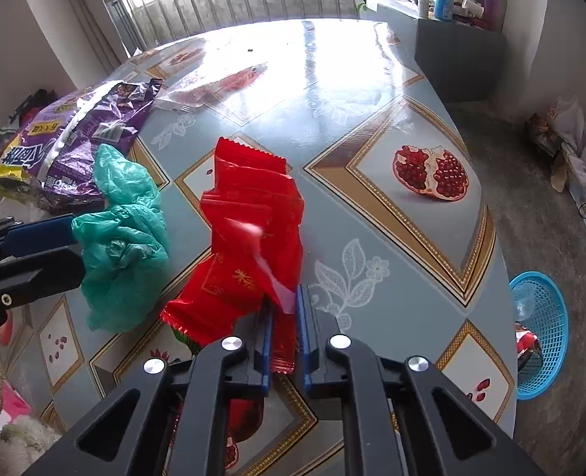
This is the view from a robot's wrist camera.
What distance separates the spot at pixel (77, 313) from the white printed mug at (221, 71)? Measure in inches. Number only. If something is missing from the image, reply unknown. unknown
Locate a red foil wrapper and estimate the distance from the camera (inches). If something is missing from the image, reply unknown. (252, 241), 4.2 inches
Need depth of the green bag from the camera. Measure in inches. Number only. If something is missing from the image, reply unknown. 4.4
